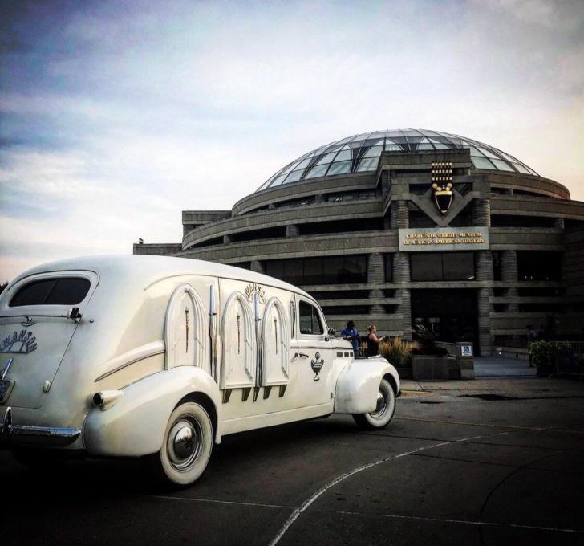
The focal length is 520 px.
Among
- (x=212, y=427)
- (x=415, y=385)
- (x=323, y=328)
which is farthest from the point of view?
(x=415, y=385)

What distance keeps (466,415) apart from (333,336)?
11.2 feet

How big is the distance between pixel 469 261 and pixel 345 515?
3181cm

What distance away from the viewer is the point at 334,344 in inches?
327

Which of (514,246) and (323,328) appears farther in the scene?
(514,246)

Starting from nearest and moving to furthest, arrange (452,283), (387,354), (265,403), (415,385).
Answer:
1. (265,403)
2. (415,385)
3. (387,354)
4. (452,283)

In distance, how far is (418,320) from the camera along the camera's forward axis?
33750mm

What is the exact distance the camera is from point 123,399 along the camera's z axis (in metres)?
4.55

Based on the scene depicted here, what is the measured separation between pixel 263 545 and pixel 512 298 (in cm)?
3287

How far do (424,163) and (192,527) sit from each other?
122 ft

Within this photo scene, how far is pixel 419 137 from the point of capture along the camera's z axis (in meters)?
50.9

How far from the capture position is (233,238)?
4509cm

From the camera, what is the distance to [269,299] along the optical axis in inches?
269

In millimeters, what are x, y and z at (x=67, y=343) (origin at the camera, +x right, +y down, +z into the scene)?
(-2041, 639, 4730)

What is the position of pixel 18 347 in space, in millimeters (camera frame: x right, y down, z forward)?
(-2583, 700, 4898)

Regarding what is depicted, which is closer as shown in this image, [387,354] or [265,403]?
[265,403]

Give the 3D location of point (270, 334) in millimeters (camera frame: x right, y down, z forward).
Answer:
(-273, 788, 6668)

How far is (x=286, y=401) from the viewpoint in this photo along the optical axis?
6.91m

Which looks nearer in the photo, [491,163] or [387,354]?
[387,354]

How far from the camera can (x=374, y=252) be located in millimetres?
34375

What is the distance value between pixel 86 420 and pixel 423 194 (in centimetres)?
3227

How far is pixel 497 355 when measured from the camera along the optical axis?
31.5 metres

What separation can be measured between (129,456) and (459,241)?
31468 mm
